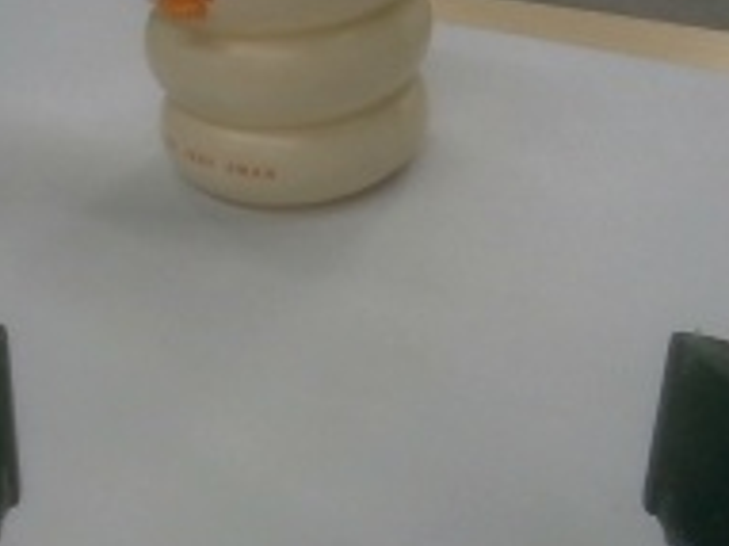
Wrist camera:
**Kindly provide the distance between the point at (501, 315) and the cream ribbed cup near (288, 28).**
Best guess: 11.1 centimetres.

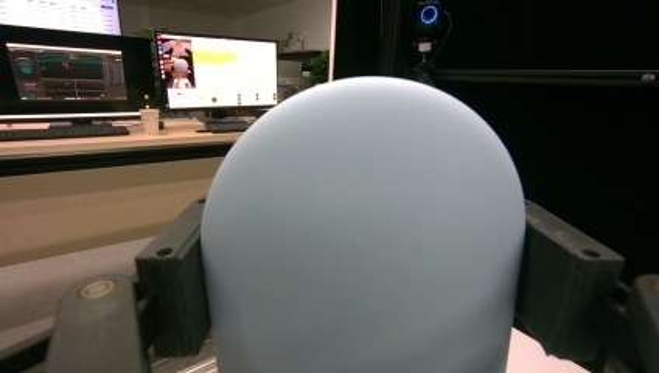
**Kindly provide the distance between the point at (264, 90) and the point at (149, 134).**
Best guess: 73.1 centimetres.

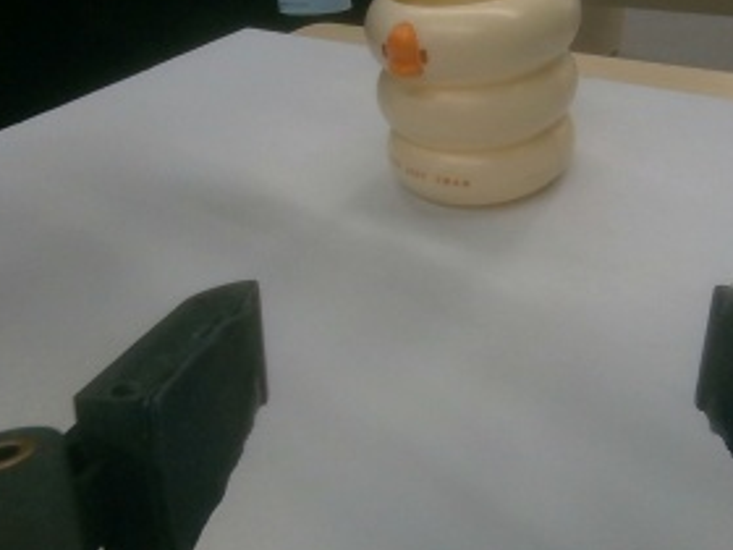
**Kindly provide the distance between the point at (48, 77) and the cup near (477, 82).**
Best guess: 60.2 centimetres.

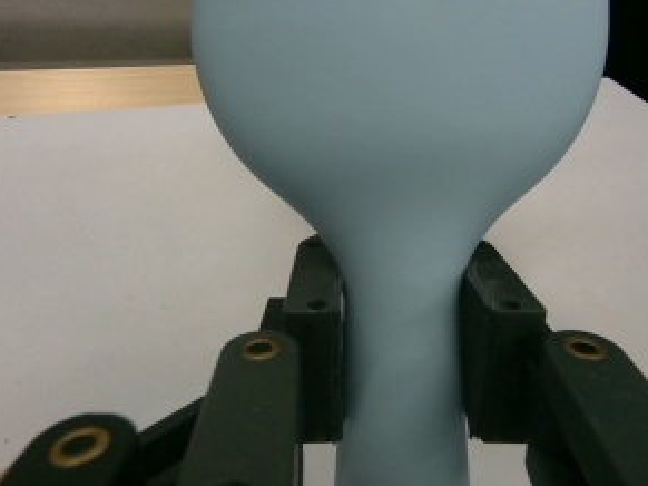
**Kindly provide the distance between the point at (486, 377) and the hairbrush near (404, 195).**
Best guess: 3.2 centimetres.

